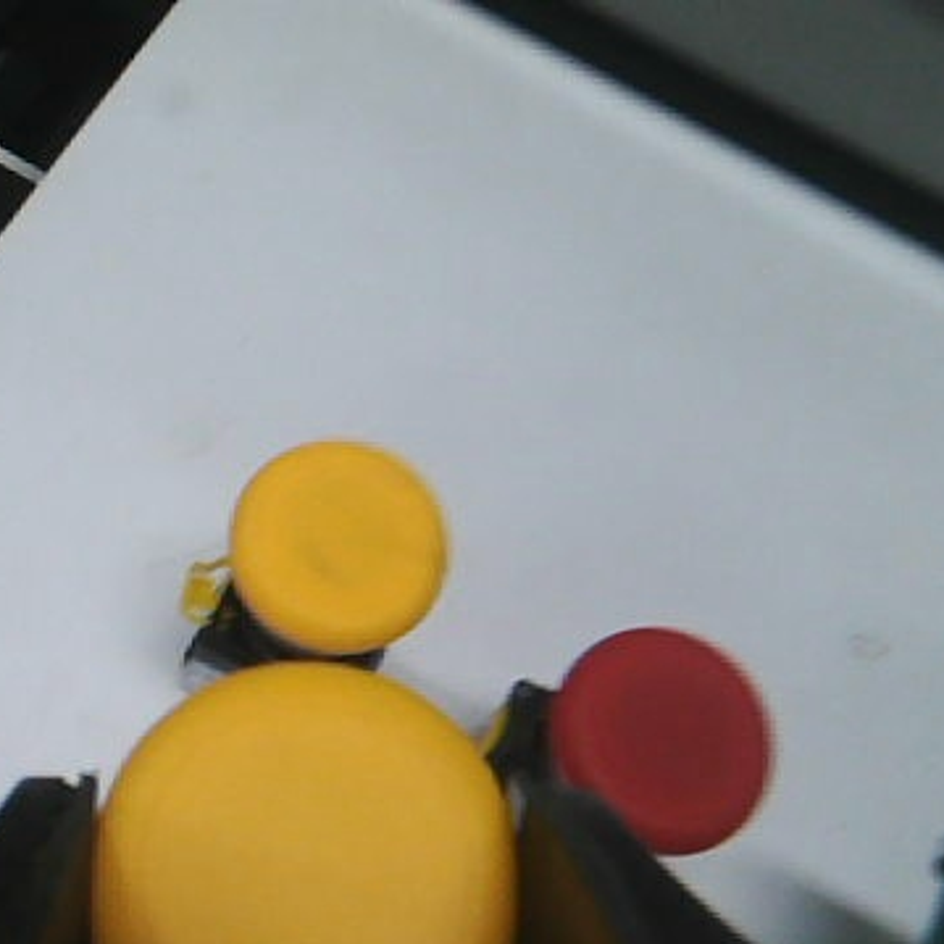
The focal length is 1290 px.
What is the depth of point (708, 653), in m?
0.22
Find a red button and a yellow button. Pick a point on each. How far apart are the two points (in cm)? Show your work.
Red button: at (658, 724), depth ≈ 21.4 cm
Yellow button: at (308, 855), depth ≈ 11.4 cm
Difference across the image ≈ 5.8 cm
Depth difference = 21.4 - 11.4 = 10.0 cm
Straight-line distance = √(difference across the image² + depth difference²) = √(5.8² + 10.0²) = 11.6 cm
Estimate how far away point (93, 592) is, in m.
0.29
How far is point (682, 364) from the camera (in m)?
0.33
